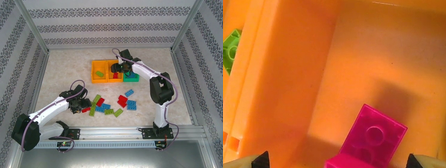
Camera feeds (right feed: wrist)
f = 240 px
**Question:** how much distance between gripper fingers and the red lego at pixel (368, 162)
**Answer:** Approximately 2.6 in.

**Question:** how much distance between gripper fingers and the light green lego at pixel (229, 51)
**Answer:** Approximately 6.5 in.

